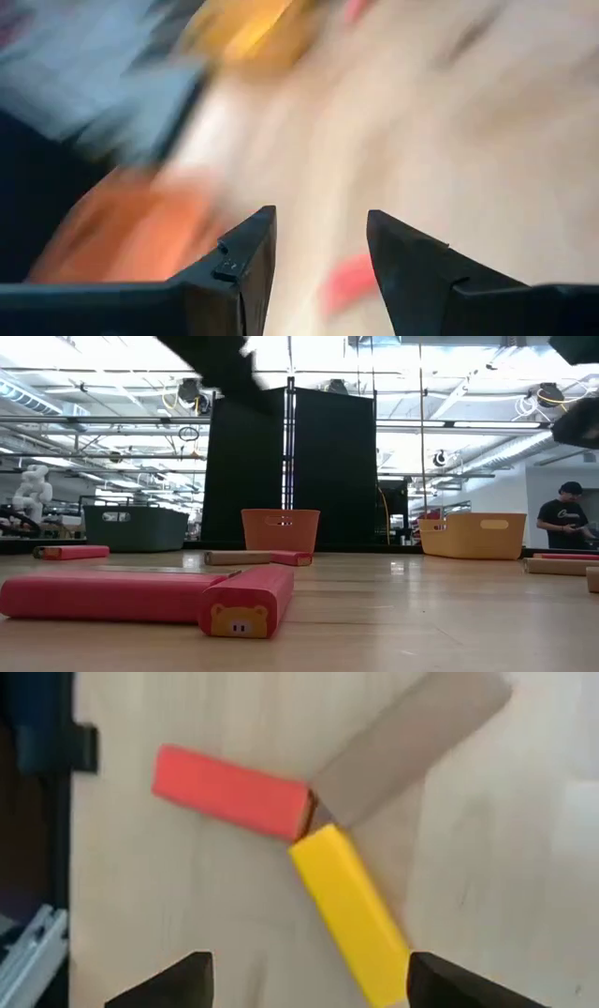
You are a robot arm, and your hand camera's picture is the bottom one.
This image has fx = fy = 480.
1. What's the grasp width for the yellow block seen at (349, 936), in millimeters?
24 millimeters.
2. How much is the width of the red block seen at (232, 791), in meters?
0.024 meters.
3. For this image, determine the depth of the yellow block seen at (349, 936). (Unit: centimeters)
18.7 centimeters.
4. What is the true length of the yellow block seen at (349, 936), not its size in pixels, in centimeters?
7.4 centimeters.
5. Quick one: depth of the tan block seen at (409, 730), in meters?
0.174 meters.
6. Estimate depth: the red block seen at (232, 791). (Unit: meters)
0.203 meters.
